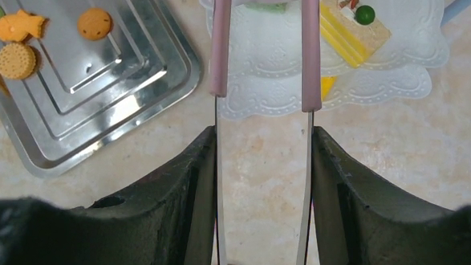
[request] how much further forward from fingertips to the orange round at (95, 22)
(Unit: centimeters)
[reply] Roughly 26.7 cm.
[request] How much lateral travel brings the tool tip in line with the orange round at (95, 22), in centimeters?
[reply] 22.8 cm to the left.
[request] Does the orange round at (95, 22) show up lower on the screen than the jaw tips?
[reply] No.
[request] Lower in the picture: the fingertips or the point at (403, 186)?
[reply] The point at (403, 186).
